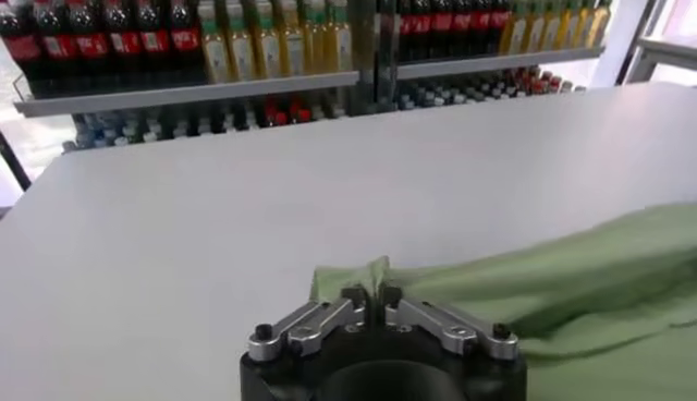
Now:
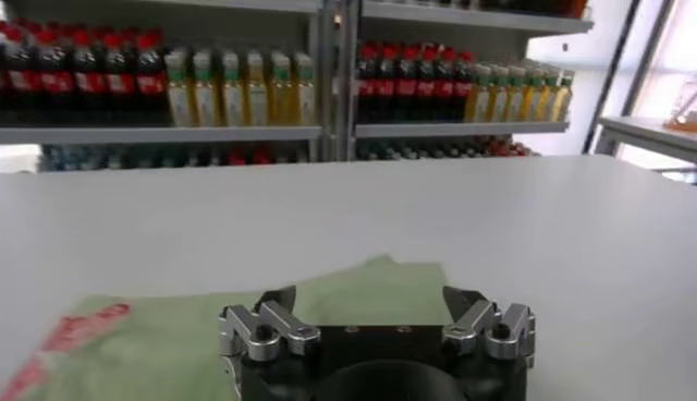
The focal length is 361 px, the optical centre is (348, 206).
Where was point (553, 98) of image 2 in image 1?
[591, 21]
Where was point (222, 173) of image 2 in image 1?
[313, 131]
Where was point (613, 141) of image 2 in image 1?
[654, 63]
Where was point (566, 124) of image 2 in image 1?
[602, 49]
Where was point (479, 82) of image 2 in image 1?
[516, 9]
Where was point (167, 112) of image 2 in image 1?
[204, 69]
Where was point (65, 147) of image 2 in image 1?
[99, 114]
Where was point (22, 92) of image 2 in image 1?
[58, 58]
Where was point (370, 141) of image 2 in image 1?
[404, 81]
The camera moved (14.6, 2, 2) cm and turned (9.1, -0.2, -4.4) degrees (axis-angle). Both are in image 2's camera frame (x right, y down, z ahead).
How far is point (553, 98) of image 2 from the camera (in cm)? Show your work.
Same point in image 1: (591, 21)
Lens distortion: small
Without the rotation = (591, 21) rotated by (-9.1, 0.2, 4.4) degrees = (589, 106)
Shift in x = 589 - 553 = 36 px
Pixels from centre = 589 - 348 = 241 px
Depth = (focal length * move right - pixels from centre * move ahead) / shift = (361 * 14.6 - 241 * 2) / 36 = (5270.6 - 482) / 36 = 4788.6 / 36 = 133.0 cm
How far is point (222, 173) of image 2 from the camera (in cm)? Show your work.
Same point in image 1: (313, 131)
Lens distortion: small
Without the rotation = (313, 131) rotated by (-9.1, 0.2, 4.4) degrees = (319, 187)
Shift in x = 319 - 222 = 97 px
Pixels from centre = 319 - 348 = -29 px
Depth = (focal length * move right - pixels from centre * move ahead) / shift = (361 * 14.6 - (-29) * 2) / 97 = (5270.6 - (-58)) / 97 = 5328.6 / 97 = 54.9 cm
